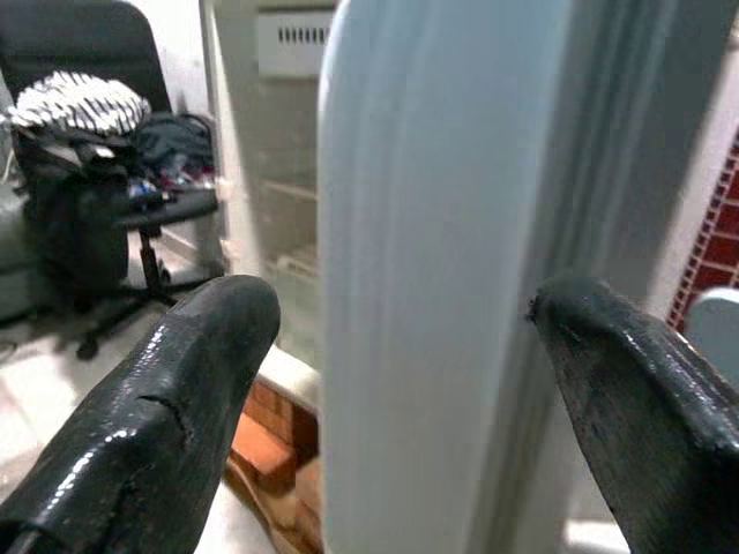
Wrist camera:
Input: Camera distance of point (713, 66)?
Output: Approx. 5.3 inches
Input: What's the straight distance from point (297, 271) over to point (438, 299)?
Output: Approx. 30.7 inches
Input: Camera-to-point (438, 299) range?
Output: Approx. 7.5 inches
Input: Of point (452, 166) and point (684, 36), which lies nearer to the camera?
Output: Point (684, 36)
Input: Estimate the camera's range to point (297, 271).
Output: Approx. 37.5 inches
